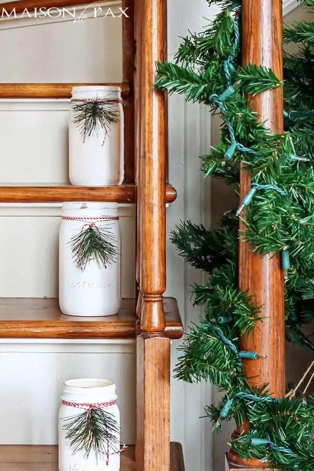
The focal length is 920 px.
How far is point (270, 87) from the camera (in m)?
1.212
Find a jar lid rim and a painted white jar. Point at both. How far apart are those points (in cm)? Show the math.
Jar lid rim: at (89, 205), depth ≈ 138.3 cm
Painted white jar: at (92, 278), depth ≈ 137.8 cm
Gap across the image ≈ 10.9 cm
Depth gap = 138.3 - 137.8 = 0.5 cm
Distance = √(gap across the image² + depth gap²) = √(10.9² + 0.5²) = 10.9 cm
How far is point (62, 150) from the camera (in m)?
1.587
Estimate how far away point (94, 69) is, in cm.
175.7
